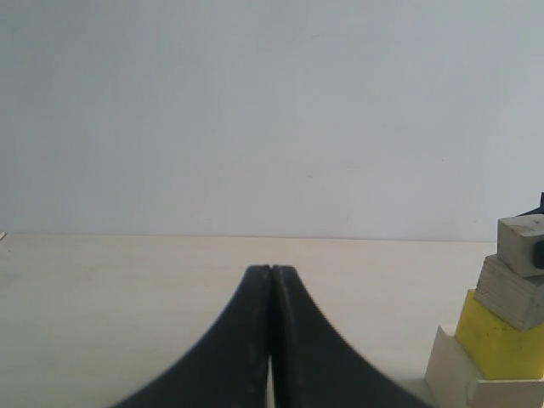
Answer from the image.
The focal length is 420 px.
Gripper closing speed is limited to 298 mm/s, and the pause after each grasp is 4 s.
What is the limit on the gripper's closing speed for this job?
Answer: The gripper's closing speed is limited to 298 mm/s.
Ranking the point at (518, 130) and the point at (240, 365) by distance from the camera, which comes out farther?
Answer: point at (518, 130)
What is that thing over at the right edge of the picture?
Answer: It is a stack of blocks, mostly pale grey or beige with a yellow one among them.
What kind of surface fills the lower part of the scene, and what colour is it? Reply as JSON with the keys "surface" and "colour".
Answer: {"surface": "flat tabletop", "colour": "light beige"}
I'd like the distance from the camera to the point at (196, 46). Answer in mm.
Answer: 635
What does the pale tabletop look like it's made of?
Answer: It looks like light-coloured wood or a wood-like board.
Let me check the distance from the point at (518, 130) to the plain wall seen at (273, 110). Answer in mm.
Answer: 426
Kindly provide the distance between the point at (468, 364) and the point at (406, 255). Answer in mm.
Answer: 343
